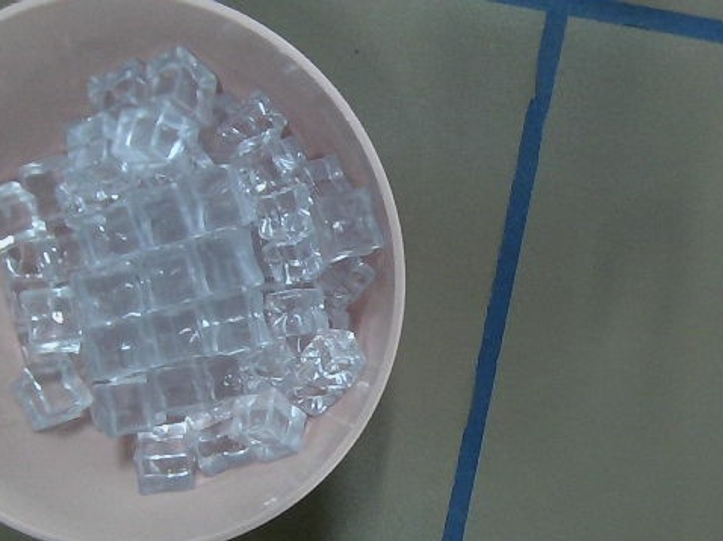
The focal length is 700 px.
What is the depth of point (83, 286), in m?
0.292
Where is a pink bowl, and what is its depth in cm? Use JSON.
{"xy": [11, 79], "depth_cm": 26.7}
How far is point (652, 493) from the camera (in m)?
0.348
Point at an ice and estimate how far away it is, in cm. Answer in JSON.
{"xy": [50, 392], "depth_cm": 30.6}
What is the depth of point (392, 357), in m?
0.250
